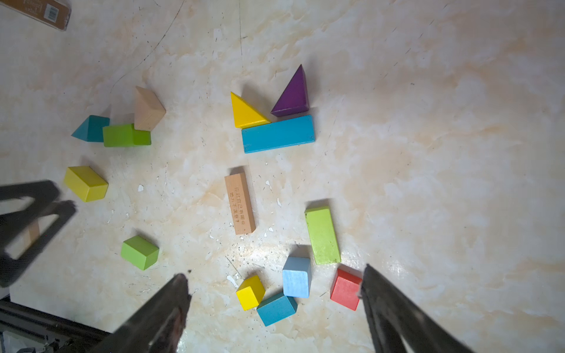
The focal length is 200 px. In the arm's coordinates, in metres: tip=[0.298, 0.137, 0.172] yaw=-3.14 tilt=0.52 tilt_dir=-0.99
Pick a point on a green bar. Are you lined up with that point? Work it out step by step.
Green bar: at (318, 216)
Spot straight below the gripper: (314, 213)
Error right in the image ≈ 0.005 m
Error up in the image ≈ -0.004 m
Image right, in the arm's axes = (cos(yaw), sin(yaw)) = (cos(-3.14), sin(-3.14)) = (-1.000, -0.002)
Image up, in the arm's axes = (-sin(yaw), cos(yaw)) = (0.002, -1.000)
Move = error right × image right + error up × image up = 0.005 × (-1.000, -0.002) + (-0.004) × (0.002, -1.000) = (-0.005, 0.004) m
New position = tip + move = (0.298, 0.137) + (-0.005, 0.004) = (0.293, 0.141) m
Length of the move = √((-0.005)² + 0.004²) = 0.006 m
Lined up (within 0.02 m)? 0.006 < 0.02, so yes
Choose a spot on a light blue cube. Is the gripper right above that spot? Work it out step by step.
Light blue cube: at (297, 270)
Spot straight below the gripper: (314, 213)
Error right in the image ≈ -0.018 m
Error up in the image ≈ -0.062 m
Image right, in the arm's axes = (cos(yaw), sin(yaw)) = (cos(-3.14), sin(-3.14)) = (-1.000, -0.002)
Image up, in the arm's axes = (-sin(yaw), cos(yaw)) = (0.002, -1.000)
Move = error right × image right + error up × image up = -0.018 × (-1.000, -0.002) + (-0.062) × (0.002, -1.000) = (0.018, 0.062) m
New position = tip + move = (0.298, 0.137) + (0.018, 0.062) = (0.316, 0.199) m
Length of the move = √(0.018² + 0.062²) = 0.065 m
Lined up (within 0.02 m)? 0.065 ≥ 0.02, so no
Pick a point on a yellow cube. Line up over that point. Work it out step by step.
Yellow cube: at (83, 180)
Spot straight below the gripper: (314, 213)
Error right in the image ≈ -0.375 m
Error up in the image ≈ 0.025 m
Image right, in the arm's axes = (cos(yaw), sin(yaw)) = (cos(-3.14), sin(-3.14)) = (-1.000, -0.002)
Image up, in the arm's axes = (-sin(yaw), cos(yaw)) = (0.002, -1.000)
Move = error right × image right + error up × image up = -0.375 × (-1.000, -0.002) + 0.025 × (0.002, -1.000) = (0.375, -0.024) m
New position = tip + move = (0.298, 0.137) + (0.375, -0.024) = (0.673, 0.113) m
Length of the move = √(0.375² + (-0.024)²) = 0.376 m
Lined up before the move (within 0.02 m)? 0.376 ≥ 0.02, so no
